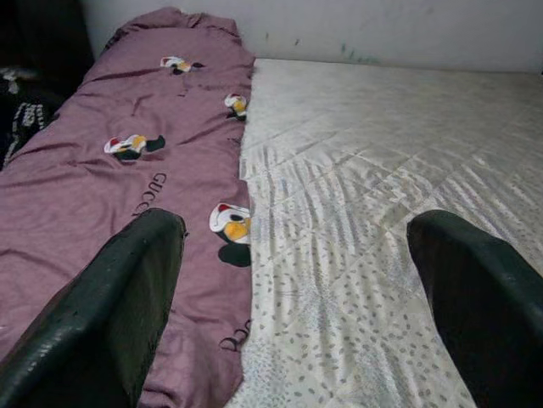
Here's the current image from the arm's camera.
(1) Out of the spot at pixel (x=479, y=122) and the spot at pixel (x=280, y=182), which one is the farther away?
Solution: It's the spot at pixel (x=479, y=122).
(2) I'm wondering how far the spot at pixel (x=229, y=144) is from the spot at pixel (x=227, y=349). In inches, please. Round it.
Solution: approx 19 inches
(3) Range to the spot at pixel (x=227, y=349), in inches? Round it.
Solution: Around 16 inches.
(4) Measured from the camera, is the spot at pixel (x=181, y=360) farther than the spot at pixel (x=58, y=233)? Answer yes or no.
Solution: no
